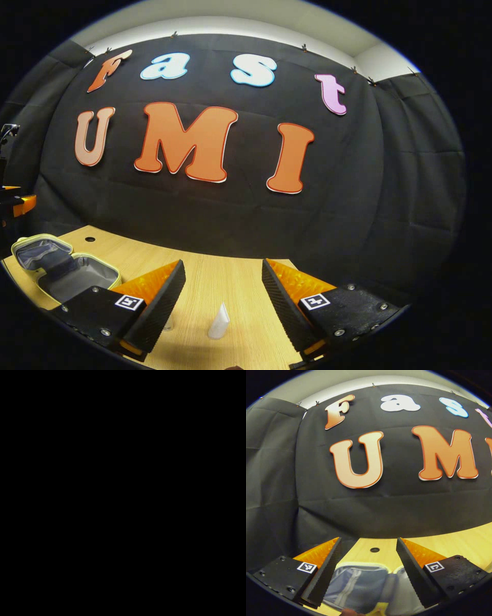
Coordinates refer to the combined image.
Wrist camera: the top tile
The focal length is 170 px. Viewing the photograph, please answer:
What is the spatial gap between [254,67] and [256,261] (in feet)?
3.210

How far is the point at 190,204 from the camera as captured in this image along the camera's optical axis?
0.585 meters

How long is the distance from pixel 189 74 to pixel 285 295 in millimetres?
776

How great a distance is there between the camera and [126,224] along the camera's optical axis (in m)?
0.567

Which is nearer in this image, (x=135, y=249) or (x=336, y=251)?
(x=135, y=249)

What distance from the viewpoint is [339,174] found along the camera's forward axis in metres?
0.666

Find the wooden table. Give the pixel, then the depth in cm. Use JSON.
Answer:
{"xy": [220, 288], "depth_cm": 44.7}

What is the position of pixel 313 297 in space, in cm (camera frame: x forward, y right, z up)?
(6.7, 4.2, -7.1)

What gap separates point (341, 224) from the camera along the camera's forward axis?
0.694 metres

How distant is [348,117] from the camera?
651 mm

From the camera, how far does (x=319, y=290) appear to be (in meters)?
0.081

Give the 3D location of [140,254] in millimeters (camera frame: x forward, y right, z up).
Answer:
(505, -413, -321)

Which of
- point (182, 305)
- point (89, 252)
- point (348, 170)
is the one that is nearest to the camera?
point (182, 305)

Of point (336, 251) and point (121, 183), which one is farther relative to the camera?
point (336, 251)

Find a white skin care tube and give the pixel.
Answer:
(219, 321)

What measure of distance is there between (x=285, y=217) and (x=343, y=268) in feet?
1.981

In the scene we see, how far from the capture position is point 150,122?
0.498 metres

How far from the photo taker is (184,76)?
1.652ft

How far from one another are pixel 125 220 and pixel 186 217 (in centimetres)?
29.6
